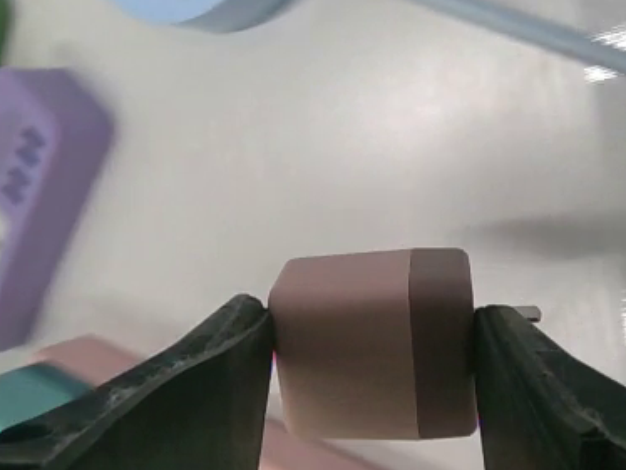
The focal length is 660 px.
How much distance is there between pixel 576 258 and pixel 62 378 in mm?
226

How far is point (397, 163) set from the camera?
0.760 ft

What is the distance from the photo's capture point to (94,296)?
337 millimetres

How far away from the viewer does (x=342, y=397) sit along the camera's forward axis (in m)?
0.147

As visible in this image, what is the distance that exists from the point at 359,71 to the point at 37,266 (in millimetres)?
196

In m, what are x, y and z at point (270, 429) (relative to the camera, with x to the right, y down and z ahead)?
(-0.017, 0.080, 0.276)

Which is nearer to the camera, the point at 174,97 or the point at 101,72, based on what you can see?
the point at 174,97

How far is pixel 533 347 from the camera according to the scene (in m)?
0.103

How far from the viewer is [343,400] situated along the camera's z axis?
5.77 inches

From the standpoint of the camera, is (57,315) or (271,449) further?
(57,315)

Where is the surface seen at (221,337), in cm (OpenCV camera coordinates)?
(-1.5, 1.7, 11.4)

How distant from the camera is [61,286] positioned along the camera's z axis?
0.349 m

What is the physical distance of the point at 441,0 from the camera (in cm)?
19.4

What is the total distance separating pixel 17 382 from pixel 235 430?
0.730 ft

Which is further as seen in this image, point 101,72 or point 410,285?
point 101,72

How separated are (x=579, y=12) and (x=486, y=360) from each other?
0.122 meters

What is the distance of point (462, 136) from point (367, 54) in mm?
46

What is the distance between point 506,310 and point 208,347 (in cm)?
5.7

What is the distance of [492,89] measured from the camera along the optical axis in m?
0.208

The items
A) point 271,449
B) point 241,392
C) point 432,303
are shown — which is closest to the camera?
point 241,392

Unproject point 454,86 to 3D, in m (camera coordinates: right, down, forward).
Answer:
(0.047, -0.050, 0.214)

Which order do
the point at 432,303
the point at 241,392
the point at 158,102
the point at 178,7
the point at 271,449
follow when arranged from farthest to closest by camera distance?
the point at 158,102, the point at 271,449, the point at 178,7, the point at 432,303, the point at 241,392

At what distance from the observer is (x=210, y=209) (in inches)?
11.19
